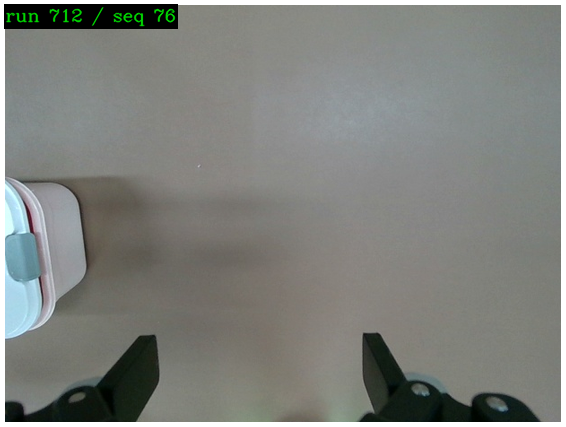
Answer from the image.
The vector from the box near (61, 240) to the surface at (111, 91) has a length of 26.3 centimeters.
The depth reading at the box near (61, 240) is 55.0 centimeters.
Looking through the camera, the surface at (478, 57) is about 56.3 centimeters away.
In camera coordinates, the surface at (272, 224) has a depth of 62.9 centimeters.
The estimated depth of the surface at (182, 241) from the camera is 64.1 centimeters.
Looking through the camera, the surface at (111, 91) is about 59.4 centimeters away.
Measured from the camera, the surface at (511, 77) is 56.7 centimeters away.
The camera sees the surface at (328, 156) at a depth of 60.2 centimeters.
